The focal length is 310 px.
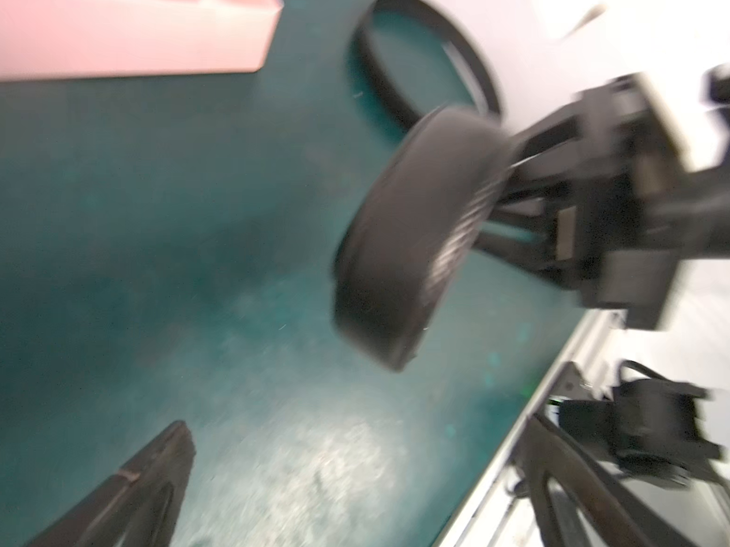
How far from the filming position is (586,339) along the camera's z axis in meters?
0.530

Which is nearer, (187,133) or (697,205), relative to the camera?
(697,205)

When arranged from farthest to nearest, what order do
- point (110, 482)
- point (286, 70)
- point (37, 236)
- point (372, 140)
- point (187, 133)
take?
1. point (372, 140)
2. point (286, 70)
3. point (187, 133)
4. point (37, 236)
5. point (110, 482)

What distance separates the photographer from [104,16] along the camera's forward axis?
0.222m

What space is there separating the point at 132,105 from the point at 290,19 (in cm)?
23.9

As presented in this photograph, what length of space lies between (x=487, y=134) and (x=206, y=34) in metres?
0.285

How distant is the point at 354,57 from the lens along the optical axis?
1.433ft

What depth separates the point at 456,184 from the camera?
0.118 metres

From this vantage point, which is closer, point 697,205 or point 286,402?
point 697,205

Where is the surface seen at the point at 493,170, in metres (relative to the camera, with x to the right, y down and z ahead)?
(0.048, -0.036, 0.121)

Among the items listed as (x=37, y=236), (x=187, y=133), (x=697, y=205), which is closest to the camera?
(x=697, y=205)

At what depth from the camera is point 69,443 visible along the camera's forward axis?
0.184 meters

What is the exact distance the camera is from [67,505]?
0.177 metres

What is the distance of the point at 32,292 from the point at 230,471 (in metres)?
0.174

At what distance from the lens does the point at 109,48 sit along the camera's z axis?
0.240 metres

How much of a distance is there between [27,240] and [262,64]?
275 mm

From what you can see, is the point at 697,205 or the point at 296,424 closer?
the point at 697,205

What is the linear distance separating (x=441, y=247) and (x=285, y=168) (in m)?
0.256

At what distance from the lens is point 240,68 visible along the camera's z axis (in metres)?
0.324

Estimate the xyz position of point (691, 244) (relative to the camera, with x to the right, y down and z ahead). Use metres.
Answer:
(0.120, -0.010, 0.123)

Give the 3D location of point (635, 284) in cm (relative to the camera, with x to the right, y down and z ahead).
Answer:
(10.6, 0.4, 13.0)

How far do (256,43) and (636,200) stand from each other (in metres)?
0.341

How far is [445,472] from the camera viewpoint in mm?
322
